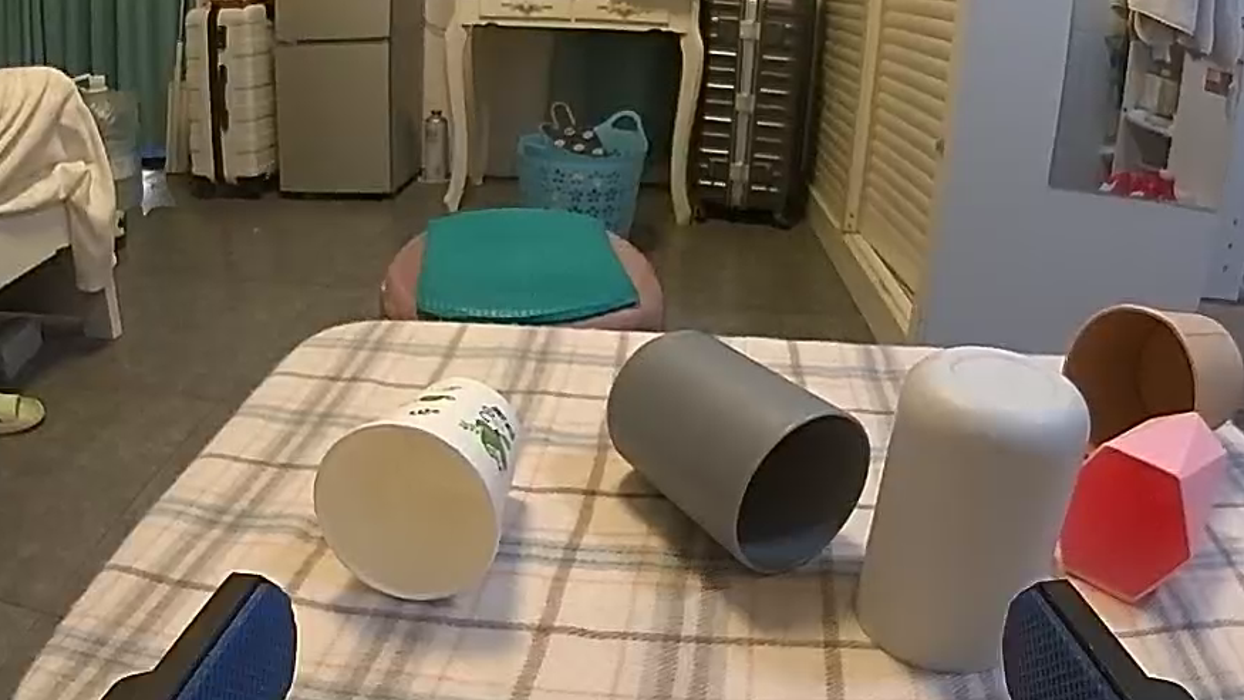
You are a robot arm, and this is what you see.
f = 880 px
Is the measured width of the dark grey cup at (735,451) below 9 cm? yes
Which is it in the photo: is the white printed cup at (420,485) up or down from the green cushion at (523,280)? down
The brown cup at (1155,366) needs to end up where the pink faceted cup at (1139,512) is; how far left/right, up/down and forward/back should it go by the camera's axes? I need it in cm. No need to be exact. left: 10 cm / down: 5 cm / back: 14 cm
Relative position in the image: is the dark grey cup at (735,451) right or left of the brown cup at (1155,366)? left
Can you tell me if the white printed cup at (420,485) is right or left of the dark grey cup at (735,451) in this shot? left
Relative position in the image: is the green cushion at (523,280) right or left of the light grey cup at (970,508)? left
